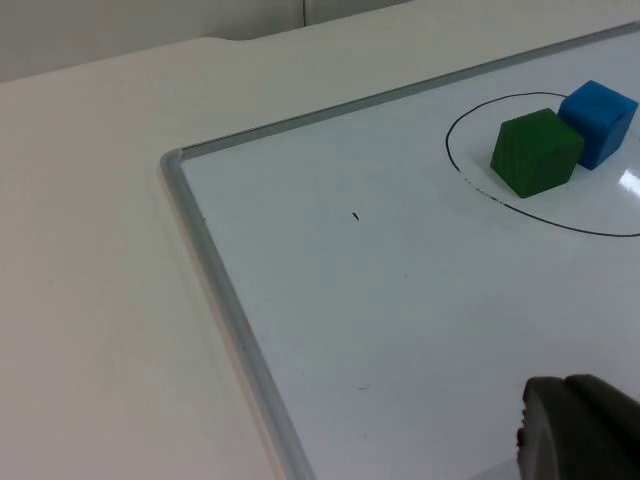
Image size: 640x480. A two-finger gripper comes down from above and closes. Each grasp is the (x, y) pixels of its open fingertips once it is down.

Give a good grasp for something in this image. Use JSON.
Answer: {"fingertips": [[493, 141], [582, 172]]}

